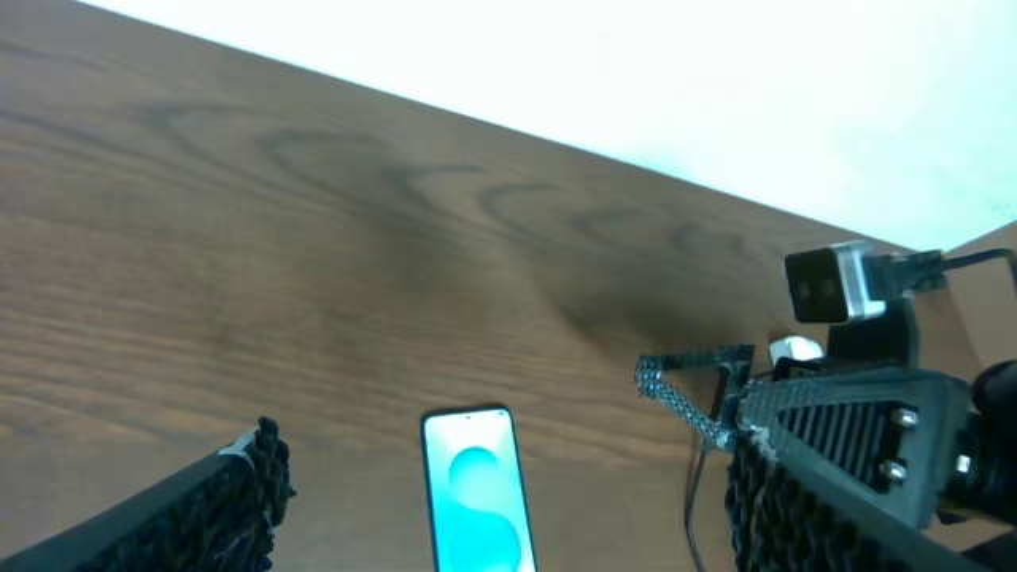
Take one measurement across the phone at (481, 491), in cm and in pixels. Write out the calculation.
True span ≈ 7.5 cm
Opposite edges: (429, 497), (524, 487)
Apparent span = sqrt((524 - 429)^2 + (497 - 487)^2) = 96 px
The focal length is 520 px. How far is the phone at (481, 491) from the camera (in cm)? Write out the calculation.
Distance = focal length * true span / apparent span = 520 * 7.5 / 96 = 40.6 cm
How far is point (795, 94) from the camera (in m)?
0.54
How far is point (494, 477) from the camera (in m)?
0.40
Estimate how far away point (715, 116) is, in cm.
56.9
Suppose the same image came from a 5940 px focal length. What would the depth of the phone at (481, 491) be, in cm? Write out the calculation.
Distance = focal length * true span / apparent span = 5940 * 7.5 / 96 = 464.1 cm
